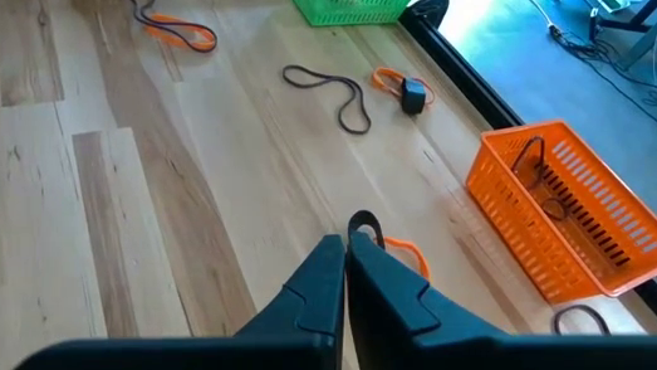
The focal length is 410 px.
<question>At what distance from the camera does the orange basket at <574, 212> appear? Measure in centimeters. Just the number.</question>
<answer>39</answer>
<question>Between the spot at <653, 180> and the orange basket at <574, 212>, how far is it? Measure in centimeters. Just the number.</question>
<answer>210</answer>
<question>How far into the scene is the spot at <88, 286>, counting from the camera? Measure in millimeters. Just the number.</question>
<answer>245</answer>
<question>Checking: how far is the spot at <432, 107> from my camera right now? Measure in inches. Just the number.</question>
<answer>18</answer>
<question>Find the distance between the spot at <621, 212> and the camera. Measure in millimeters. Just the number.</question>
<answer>364</answer>
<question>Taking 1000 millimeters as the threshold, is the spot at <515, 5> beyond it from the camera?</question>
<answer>Yes</answer>
